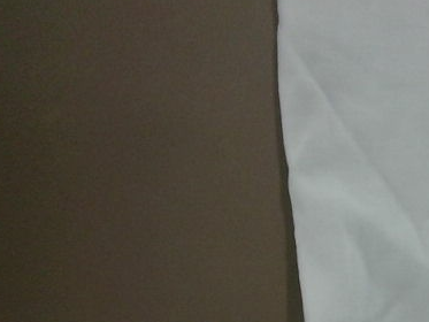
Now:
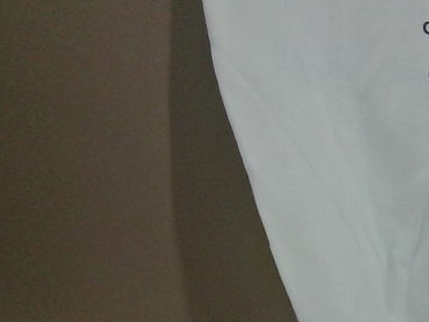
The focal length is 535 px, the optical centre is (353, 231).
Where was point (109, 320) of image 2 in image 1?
[184, 311]
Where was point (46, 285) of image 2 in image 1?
[110, 269]
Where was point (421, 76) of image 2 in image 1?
out of view
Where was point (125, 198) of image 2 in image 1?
[201, 163]
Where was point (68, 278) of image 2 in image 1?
[135, 261]
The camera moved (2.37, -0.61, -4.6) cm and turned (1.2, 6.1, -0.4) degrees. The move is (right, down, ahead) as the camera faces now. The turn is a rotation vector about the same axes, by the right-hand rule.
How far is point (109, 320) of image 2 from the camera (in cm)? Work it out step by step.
In image 1: (184, 311)
Lens distortion: small
With the camera's turn undone = (184, 311) rotated by (-1.2, -6.1, 0.4) degrees = (118, 325)
Shift in x = 118 - 109 = 9 px, too small to triangulate
Estimated depth ~ 21.3 cm
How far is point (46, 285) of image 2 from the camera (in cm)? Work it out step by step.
In image 1: (110, 269)
Lens distortion: small
With the camera's turn undone = (110, 269) rotated by (-1.2, -6.1, 0.4) degrees = (37, 281)
Shift in x = 37 - 46 = -9 px, too small to triangulate
Estimated depth ~ 21.0 cm
